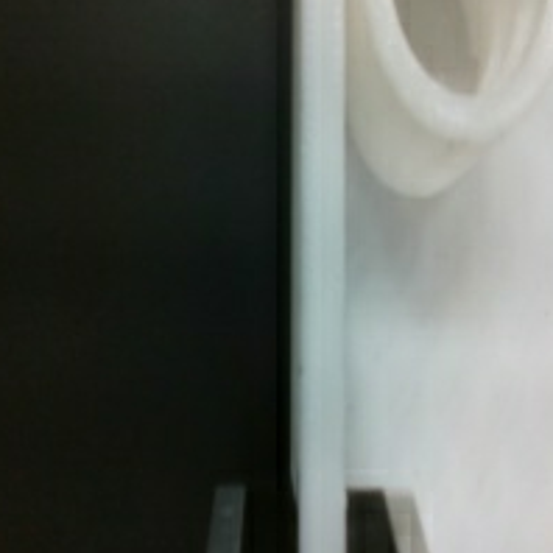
Query: Can you tell how far the point at x=68, y=425 is from the camera, in inches? Digits only.
Result: 3.8
Query: Is it more than 2 in from the camera to the point at x=456, y=372? (yes/no)
Result: Yes.
Query: Depth reading at the point at x=247, y=202, in inches? Digits only.
Result: 3.8
Query: what is distance of the point at x=520, y=219 to the camera
Give it in inches. Digits only.
Result: 3.8
Query: Range to the point at x=65, y=501, in inches? Digits only.
Result: 3.8
Query: Judge whether the point at x=540, y=333 lies more than 8.2 in away from the camera. (yes/no)
Result: No.
Query: distance camera the point at x=180, y=501
Give it in inches. Digits only.
Result: 4.0
